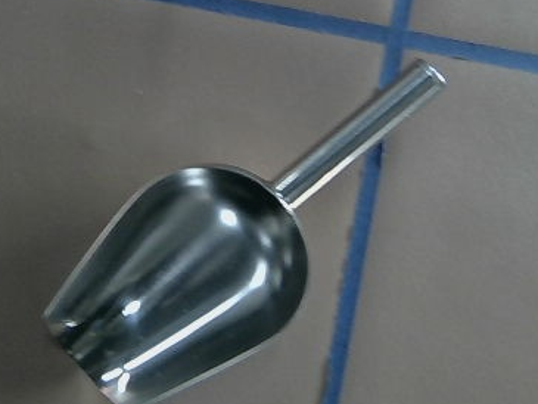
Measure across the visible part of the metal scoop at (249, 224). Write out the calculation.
Physical size ≈ 23.7 cm
Endpoints: (84, 371), (429, 65)
Size in pixels = sqrt((429 - 84)^2 + (371 - 65)^2) = 461 px
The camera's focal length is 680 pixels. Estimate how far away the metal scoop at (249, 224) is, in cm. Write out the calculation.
Distance = focal length * physical size / size in pixels = 680 * 23.7 / 461 = 35.0 cm
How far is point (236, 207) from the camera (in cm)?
34.4
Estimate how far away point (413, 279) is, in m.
0.37
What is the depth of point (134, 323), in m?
0.35
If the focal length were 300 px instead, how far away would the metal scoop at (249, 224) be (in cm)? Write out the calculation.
Distance = focal length * physical size / size in pixels = 300 * 23.7 / 461 = 15.4 cm
